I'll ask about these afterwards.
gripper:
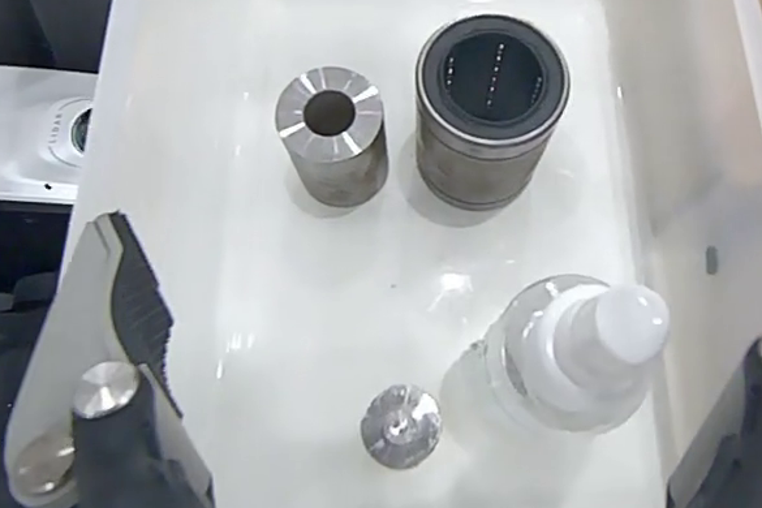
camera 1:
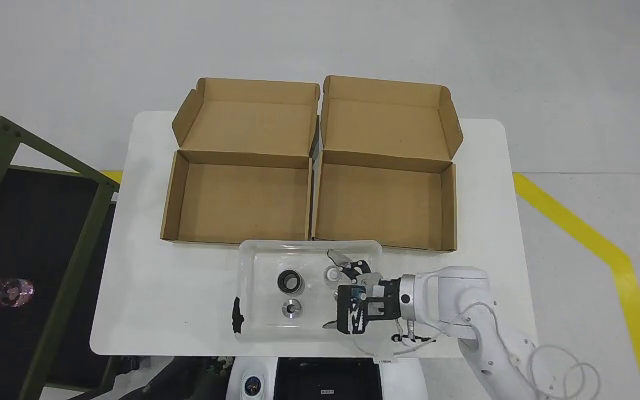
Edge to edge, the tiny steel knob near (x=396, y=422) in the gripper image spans 25 mm.
